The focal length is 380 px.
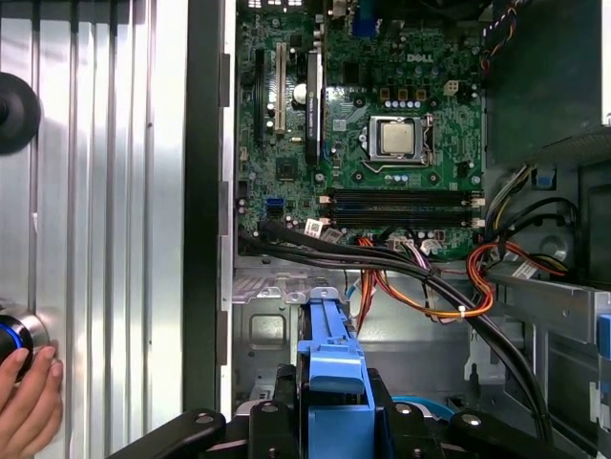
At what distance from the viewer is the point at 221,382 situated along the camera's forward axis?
8.66 inches

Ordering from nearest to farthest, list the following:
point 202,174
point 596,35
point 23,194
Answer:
point 202,174
point 596,35
point 23,194

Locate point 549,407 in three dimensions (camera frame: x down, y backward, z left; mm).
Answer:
(132, -284, -185)

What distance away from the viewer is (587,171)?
0.377 m

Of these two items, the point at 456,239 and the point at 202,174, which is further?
the point at 456,239

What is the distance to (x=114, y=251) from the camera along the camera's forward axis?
15.30 inches

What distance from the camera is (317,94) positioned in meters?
0.306

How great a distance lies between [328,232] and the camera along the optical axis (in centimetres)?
33.8

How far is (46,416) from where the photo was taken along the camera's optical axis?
36.4cm

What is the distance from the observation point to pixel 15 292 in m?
0.383

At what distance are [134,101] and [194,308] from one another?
0.277 meters

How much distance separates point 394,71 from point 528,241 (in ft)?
0.730

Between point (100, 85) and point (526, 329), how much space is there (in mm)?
507

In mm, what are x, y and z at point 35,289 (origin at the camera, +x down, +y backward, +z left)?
(57, -385, 279)

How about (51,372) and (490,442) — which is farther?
(51,372)

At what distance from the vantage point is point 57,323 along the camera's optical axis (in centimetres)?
38.5

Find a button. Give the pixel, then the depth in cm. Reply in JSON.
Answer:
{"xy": [11, 335], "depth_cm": 35.9}

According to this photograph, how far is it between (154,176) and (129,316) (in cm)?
14.7

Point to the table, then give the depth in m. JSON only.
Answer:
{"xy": [115, 191], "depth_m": 0.390}
